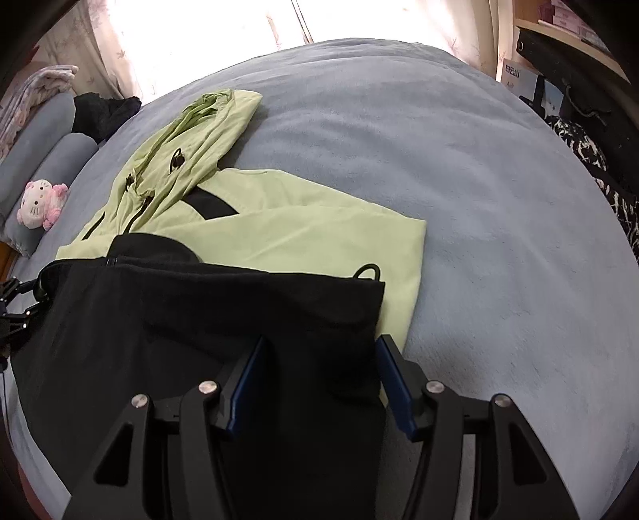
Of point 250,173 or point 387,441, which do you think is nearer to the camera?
point 387,441

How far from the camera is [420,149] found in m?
0.213

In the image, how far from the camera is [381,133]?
23.6cm

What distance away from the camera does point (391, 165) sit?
8.16 inches

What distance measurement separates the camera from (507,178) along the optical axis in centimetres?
17.8

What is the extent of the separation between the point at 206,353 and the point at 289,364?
0.058 metres

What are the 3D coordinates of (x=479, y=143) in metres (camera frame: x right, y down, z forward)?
(0.185, -0.154, 0.210)

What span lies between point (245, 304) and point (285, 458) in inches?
3.38

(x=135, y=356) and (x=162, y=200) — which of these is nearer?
(x=135, y=356)

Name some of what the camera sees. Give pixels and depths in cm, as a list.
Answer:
- green-and-black jacket [304, 227]: 17.9 cm
- blue bed [499, 199]: 16.7 cm

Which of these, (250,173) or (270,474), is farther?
(250,173)

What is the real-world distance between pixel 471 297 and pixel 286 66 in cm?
68.7

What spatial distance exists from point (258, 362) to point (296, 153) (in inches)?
8.52

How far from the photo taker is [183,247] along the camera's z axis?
0.625 feet

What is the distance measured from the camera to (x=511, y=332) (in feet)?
0.384

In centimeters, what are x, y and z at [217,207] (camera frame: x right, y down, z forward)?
(-9.8, -6.5, 21.2)

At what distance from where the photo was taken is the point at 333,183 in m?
0.205

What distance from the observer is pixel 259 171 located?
22.8 cm
